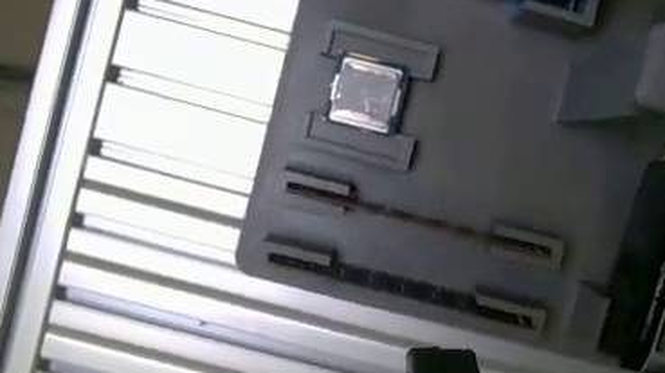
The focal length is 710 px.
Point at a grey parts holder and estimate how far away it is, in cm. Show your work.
Position in the image: (480, 215)
Edges: (427, 318), (511, 8)
Span in the image = sqrt((511 - 427)^2 + (318 - 8)^2) = 321 px
Real span ≈ 16.5 cm
Depth = focal length * real span / span in the image = 710 * 16.5 / 321 = 36.5 cm
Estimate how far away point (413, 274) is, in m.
0.37
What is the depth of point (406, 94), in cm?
36.6
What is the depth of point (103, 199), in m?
0.37
